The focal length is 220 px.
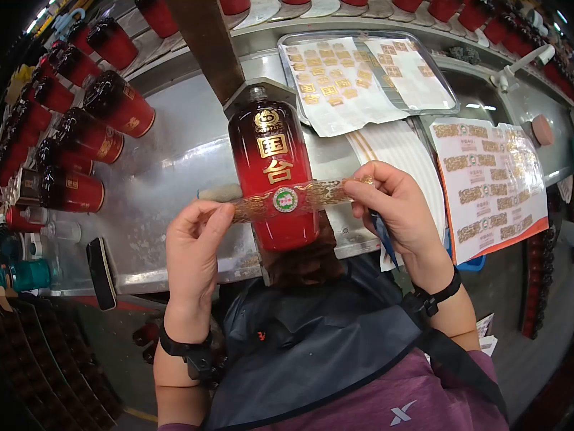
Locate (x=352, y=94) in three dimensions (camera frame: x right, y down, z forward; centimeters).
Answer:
(11.6, -21.9, 34.4)

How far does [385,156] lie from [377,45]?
28.0cm

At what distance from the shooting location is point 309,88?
1.146 ft

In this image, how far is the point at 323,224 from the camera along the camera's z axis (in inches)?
11.19

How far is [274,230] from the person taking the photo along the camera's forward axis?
233mm

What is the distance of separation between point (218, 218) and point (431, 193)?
345mm

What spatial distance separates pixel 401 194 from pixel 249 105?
198 millimetres

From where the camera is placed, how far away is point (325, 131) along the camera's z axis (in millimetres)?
306

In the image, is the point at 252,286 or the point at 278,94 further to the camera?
the point at 252,286

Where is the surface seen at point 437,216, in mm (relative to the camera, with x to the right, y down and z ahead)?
(265, 1, 324)

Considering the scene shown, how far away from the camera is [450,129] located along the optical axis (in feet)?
1.056

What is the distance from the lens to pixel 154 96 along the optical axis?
1.212 feet

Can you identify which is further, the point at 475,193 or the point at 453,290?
the point at 475,193

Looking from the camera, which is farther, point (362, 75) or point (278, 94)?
point (362, 75)

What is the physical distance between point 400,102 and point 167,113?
45.4cm

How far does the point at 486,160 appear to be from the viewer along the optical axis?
321 mm

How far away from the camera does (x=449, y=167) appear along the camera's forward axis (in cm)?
31.9

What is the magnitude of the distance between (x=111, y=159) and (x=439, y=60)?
2.607ft

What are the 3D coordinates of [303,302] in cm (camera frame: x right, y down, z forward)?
(2.3, 12.9, 30.8)

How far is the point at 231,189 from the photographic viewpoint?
0.786ft

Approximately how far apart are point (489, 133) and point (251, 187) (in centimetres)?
54.6
